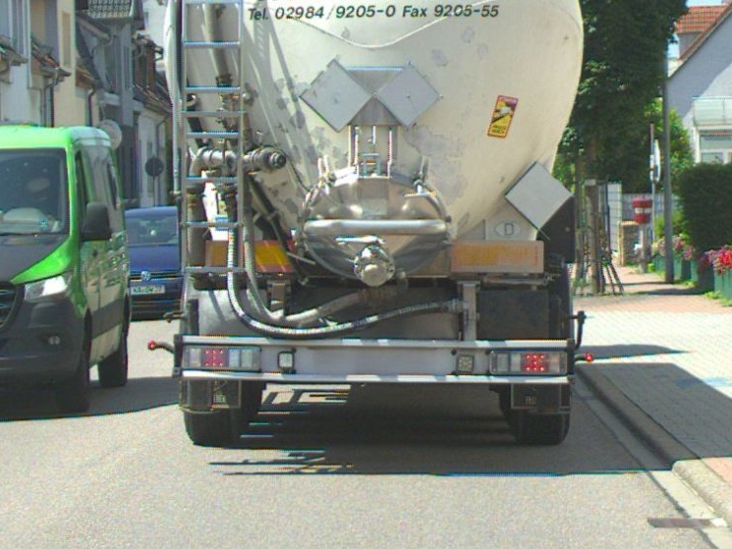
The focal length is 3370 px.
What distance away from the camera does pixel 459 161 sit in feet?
63.1

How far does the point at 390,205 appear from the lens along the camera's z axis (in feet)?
62.9

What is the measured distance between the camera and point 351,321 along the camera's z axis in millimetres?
19434

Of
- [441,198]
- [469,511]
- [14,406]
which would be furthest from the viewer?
[14,406]

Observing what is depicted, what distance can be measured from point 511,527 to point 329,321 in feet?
10.5

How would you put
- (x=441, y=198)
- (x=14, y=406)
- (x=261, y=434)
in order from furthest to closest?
(x=14, y=406)
(x=261, y=434)
(x=441, y=198)

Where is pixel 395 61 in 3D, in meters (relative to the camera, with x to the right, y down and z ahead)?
(0.17, -1.21, 19.14)

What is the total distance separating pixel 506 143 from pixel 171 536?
4289 mm

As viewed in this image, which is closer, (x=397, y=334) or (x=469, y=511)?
(x=469, y=511)

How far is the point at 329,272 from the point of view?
65.0 ft

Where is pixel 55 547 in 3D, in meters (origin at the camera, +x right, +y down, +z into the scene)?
(-1.43, 1.25, 15.50)

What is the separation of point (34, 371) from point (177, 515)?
8892 millimetres

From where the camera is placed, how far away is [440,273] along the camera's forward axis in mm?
19706

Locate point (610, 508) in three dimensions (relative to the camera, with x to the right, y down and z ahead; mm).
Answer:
(1282, 1217, 17664)

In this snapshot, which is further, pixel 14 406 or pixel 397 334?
pixel 14 406

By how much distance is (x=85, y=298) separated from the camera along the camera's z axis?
2630 centimetres

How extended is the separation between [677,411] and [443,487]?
20.9 ft

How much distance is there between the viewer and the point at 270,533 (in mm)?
16282

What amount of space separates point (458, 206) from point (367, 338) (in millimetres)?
915

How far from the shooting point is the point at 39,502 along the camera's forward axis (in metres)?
18.1

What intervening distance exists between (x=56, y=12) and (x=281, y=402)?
2002 inches

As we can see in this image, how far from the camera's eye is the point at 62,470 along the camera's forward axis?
2047 centimetres

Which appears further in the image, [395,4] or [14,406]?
[14,406]
